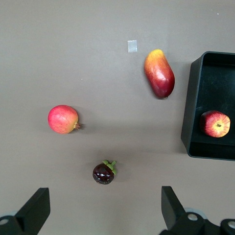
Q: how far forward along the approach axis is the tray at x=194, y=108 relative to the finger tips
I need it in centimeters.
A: 26.8 centimeters
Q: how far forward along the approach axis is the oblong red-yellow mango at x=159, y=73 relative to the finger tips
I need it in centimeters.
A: 30.7 centimeters
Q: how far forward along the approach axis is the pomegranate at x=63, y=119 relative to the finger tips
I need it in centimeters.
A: 31.7 centimeters
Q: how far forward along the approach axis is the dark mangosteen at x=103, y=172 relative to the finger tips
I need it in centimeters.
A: 34.6 centimeters
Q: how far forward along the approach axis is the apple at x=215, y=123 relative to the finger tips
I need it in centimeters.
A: 30.0 centimeters
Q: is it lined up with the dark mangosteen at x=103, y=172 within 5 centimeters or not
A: no
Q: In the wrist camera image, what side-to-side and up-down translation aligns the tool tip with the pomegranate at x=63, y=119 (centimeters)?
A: left: 12.9 centimeters, then up: 3.6 centimeters
